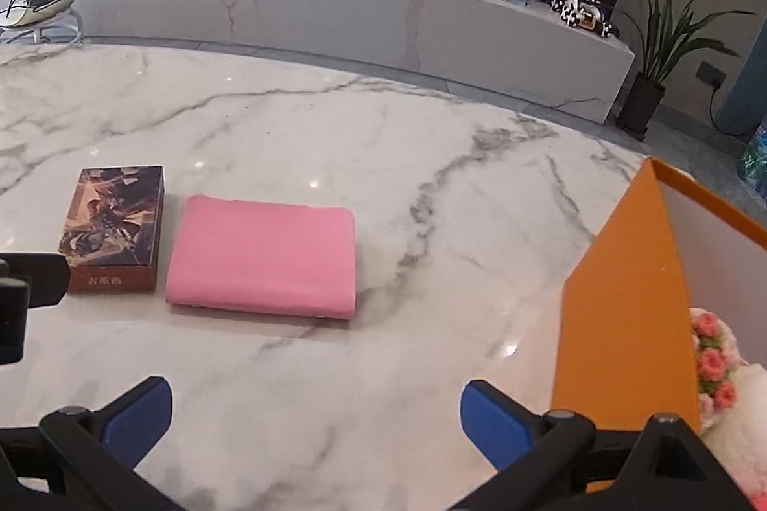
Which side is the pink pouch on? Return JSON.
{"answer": "left"}
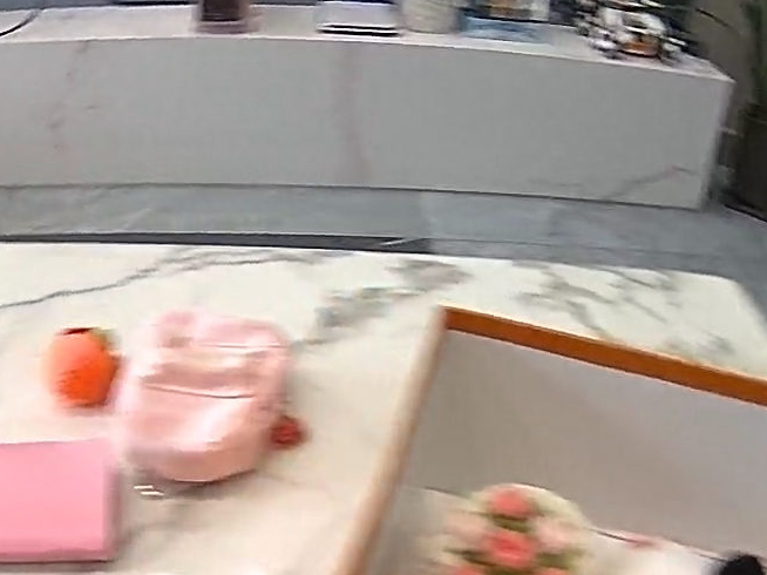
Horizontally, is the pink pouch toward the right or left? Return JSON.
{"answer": "left"}
